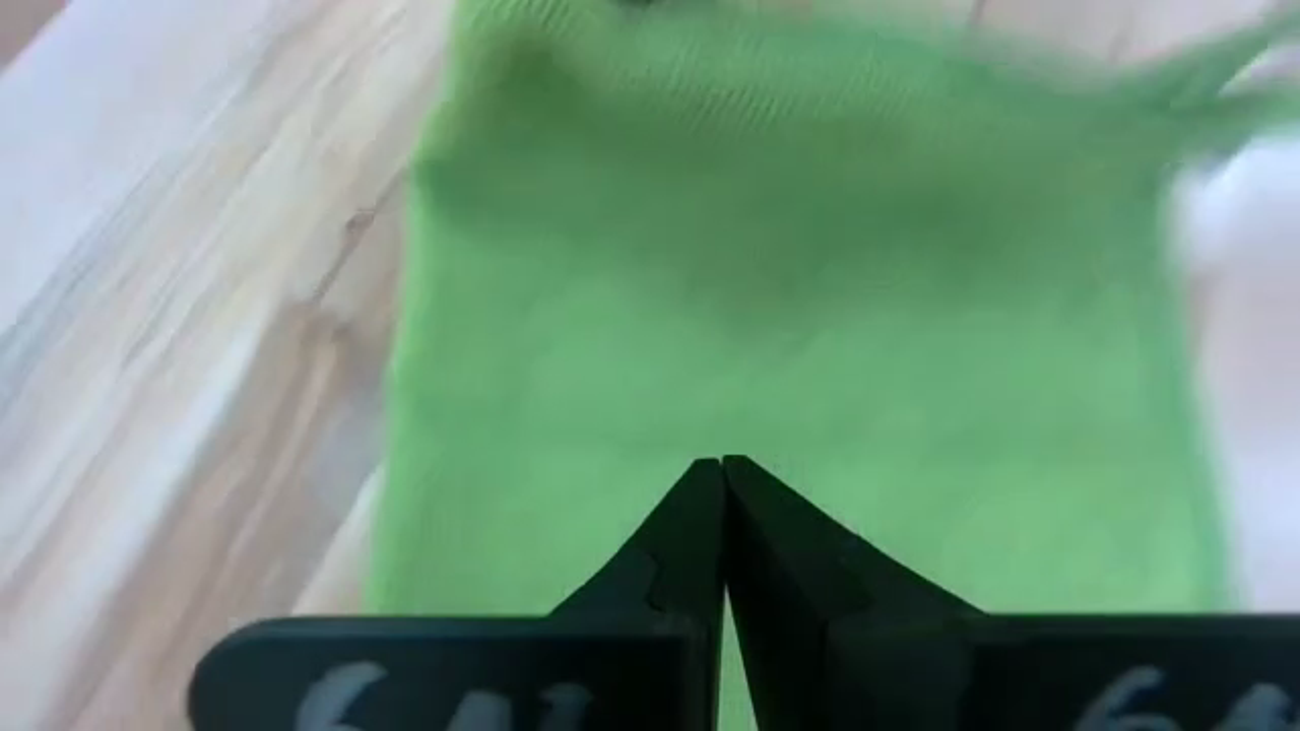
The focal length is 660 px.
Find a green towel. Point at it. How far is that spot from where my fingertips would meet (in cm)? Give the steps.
Where the fingertips would meet: pixel (717, 488), depth ≈ 11.0 cm
Green towel: pixel (787, 244), depth ≈ 16.8 cm
Forward = object depth - fingertip depth = 16.8 - 11.0 = 5.8 cm
Right of the fingertips ≈ 2.3 cm
Down from the fingertips ≈ -5.2 cm
Total distance = √(forward² + right² + down²) = √(5.8² + 2.3² + (-5.2)²) = 8.1 cm
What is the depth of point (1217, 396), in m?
0.170
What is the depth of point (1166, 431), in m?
0.166
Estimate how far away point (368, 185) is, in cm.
16.3
